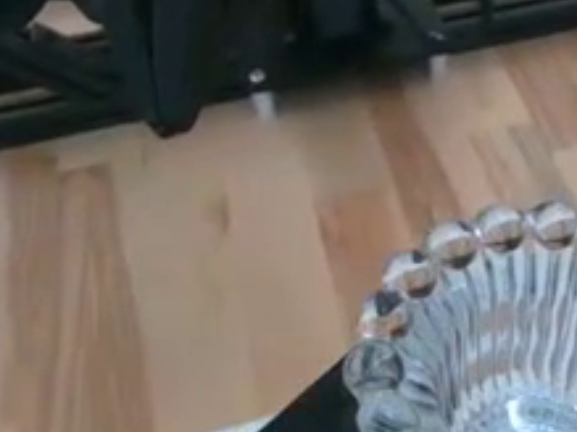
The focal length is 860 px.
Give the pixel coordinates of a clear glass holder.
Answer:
(546, 417)

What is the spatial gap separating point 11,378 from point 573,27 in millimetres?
375

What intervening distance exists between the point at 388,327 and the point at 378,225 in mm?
351

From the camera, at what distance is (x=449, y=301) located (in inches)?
3.52

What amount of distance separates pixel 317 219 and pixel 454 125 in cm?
10.1

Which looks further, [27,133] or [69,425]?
[27,133]

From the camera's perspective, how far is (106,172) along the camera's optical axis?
50.1 cm

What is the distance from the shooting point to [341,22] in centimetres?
50.5

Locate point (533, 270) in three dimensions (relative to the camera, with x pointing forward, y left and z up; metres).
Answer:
(0.088, -0.026, -0.006)

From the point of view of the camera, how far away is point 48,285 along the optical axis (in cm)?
44.9

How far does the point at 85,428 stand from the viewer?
1.270 feet

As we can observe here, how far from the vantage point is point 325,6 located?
0.50m

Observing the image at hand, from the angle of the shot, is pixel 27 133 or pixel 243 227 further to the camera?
pixel 27 133

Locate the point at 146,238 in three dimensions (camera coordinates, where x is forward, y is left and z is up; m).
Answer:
(0.459, 0.070, -0.012)

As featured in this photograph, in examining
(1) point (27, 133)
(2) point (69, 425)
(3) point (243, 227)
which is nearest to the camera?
(2) point (69, 425)

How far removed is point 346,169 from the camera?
468mm

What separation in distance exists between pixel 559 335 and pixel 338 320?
12.27 inches

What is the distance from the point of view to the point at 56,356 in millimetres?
416
